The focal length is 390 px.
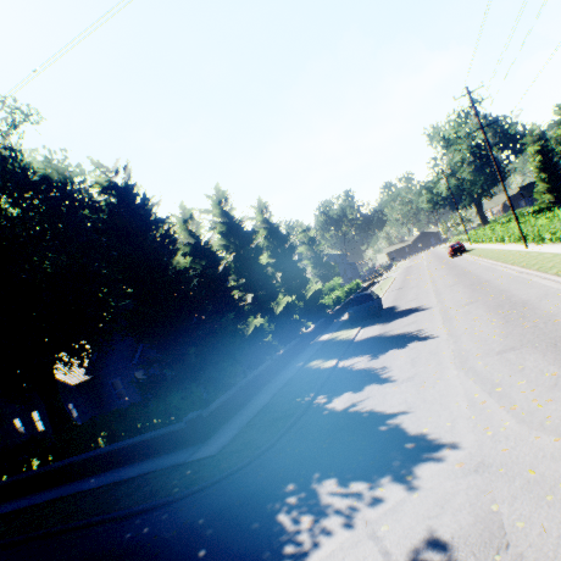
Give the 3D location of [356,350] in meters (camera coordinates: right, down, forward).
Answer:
(3.36, 3.12, 16.66)

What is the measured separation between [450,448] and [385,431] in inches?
69.0

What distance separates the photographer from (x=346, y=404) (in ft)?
33.7

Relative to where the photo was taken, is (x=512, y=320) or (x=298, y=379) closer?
(x=512, y=320)

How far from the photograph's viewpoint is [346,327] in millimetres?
24158

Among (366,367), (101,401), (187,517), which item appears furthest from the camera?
(101,401)

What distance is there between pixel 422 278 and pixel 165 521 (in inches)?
1326

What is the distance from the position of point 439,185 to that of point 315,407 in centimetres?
7875

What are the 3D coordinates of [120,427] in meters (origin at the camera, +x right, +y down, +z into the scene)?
(-5.57, 5.20, 13.72)

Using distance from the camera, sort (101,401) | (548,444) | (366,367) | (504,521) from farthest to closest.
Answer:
(101,401) → (366,367) → (548,444) → (504,521)

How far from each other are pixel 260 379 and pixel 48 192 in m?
12.1

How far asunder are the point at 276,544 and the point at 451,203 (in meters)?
80.5

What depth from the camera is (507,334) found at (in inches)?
410

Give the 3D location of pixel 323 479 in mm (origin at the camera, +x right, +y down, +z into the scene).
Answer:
(783, 3588, 6703)

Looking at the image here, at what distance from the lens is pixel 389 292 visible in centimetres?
3721

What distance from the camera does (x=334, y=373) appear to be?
46.6 ft

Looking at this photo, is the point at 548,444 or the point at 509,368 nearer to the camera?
the point at 548,444

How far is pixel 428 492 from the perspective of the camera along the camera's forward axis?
5140 mm

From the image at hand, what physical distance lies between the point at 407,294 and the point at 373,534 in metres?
25.9

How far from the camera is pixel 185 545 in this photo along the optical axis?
6.47 m

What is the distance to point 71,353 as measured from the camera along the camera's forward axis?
1678 cm

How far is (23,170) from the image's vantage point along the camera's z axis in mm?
14827

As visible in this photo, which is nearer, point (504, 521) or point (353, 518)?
point (504, 521)
